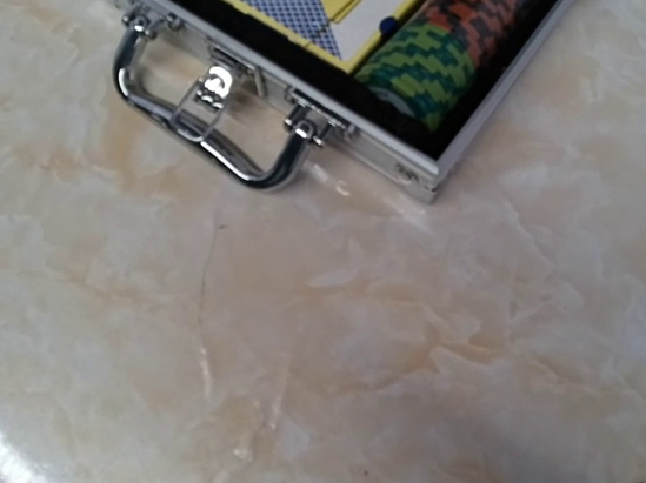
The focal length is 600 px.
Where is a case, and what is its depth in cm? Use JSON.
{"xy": [334, 114], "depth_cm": 23.4}
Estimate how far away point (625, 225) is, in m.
0.254
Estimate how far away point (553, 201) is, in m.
0.257
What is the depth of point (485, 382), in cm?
22.8
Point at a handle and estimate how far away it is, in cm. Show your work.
Pixel: (195, 132)
Opposite edges: (181, 140), (229, 70)
Apparent span = √((229 - 181)² + (140 - 70)²) = 85 px
Real span ≈ 3.6 cm
Distance = focal length · real span / apparent span = 600 · 3.6 / 85 = 25.4 cm
